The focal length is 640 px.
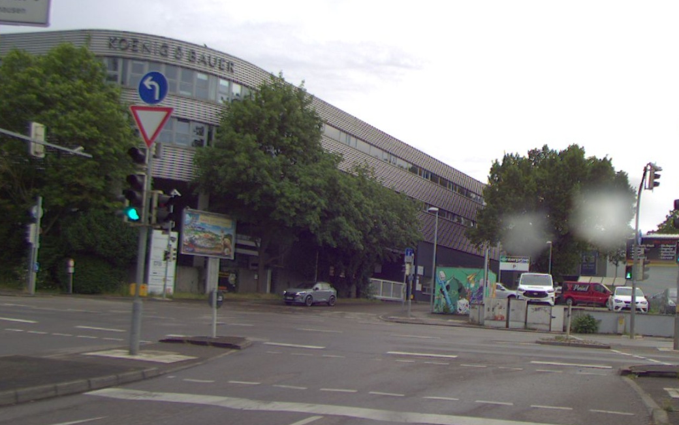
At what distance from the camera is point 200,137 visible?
159 feet

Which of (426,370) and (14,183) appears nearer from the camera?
(426,370)

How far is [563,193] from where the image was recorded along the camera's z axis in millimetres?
66305

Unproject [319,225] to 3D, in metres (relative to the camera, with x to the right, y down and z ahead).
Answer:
(-1.30, 0.87, 45.47)

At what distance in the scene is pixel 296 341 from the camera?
47.0 ft

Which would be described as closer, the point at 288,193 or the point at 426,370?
the point at 426,370

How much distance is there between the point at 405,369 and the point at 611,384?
10.4 ft

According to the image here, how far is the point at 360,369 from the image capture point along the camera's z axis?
987 centimetres

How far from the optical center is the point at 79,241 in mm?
40423

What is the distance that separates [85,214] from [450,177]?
161 ft

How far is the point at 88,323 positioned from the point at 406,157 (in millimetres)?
56377

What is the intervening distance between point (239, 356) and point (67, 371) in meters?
3.39

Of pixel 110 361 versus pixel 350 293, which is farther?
pixel 350 293

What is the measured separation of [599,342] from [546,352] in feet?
11.7

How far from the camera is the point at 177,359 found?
35.2 feet

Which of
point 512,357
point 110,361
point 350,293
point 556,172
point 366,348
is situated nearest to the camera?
point 110,361

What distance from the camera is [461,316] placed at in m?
32.4

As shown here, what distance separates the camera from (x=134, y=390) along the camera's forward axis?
323 inches

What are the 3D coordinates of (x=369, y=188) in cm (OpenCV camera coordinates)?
(265, -192, 5516)

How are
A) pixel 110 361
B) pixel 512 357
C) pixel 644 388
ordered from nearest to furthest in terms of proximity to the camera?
pixel 644 388 → pixel 110 361 → pixel 512 357

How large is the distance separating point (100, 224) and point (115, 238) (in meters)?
1.15

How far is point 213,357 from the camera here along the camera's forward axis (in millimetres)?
11092

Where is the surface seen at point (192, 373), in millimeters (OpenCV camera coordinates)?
(-2103, 2238, 9401)
